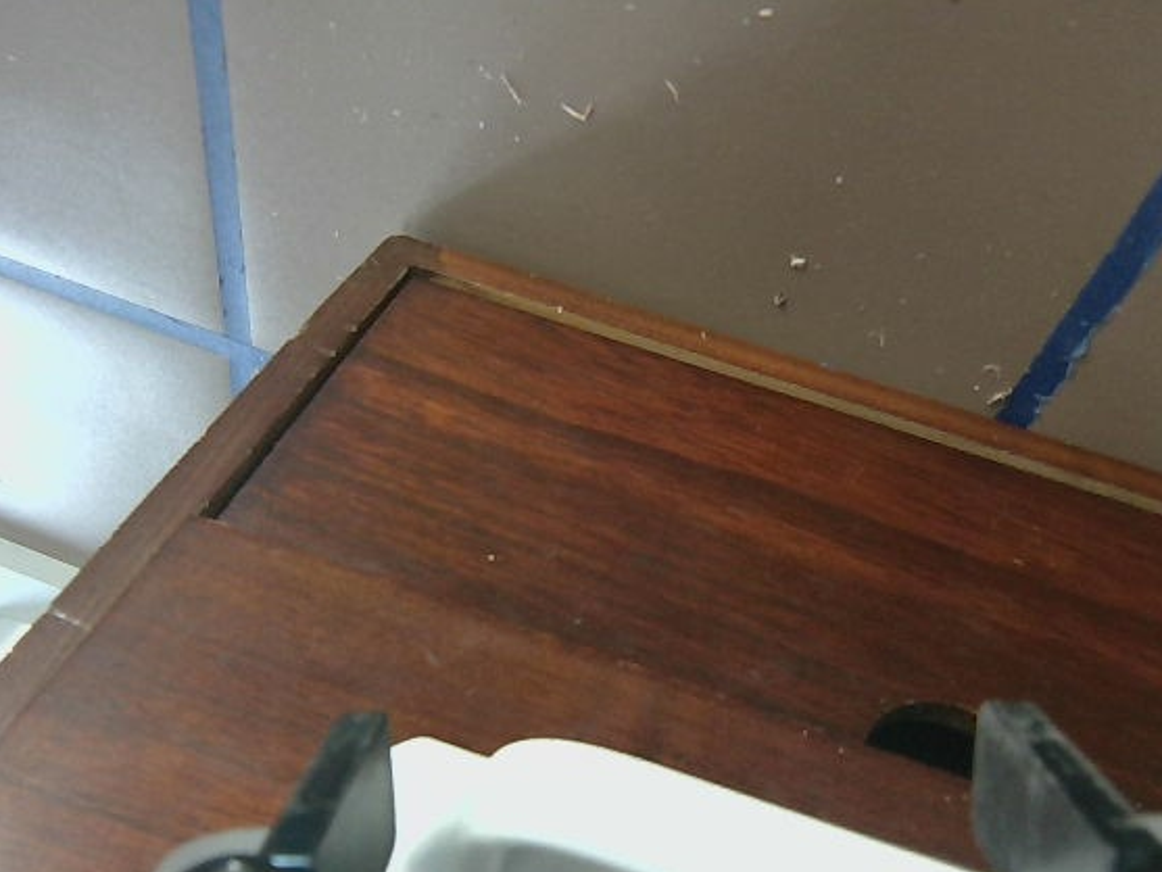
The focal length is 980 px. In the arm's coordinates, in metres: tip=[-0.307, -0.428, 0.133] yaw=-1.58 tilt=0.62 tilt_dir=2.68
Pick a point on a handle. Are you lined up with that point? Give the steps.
Handle: pixel (701, 835)
Going straight down, the gripper lands at: (815, 277)
Gap right in the image ≈ 0.005 m, after correcting for the viewing angle (in raw pixels, the point is left of the landing spot)
Gap up in the image ≈ -0.022 m
Image right, in the arm's axes = (cos(yaw), sin(yaw)) = (cos(-1.58), sin(-1.58)) = (-0.009, -1.000)
Image up, in the arm's axes = (-sin(yaw), cos(yaw)) = (1.000, -0.009)
Move = gap right · image right + gap up · image up = 0.005 · (-0.009, -1.000) + (-0.022) · (1.000, -0.009) = (-0.022, -0.005) m
New position = tip + move = (-0.307, -0.428) + (-0.022, -0.005) = (-0.329, -0.433) m
Distance to move = √((-0.022)² + (-0.005)²) = 0.023 m
Lined up (within 0.02 m)? 0.023 ≥ 0.02, so no
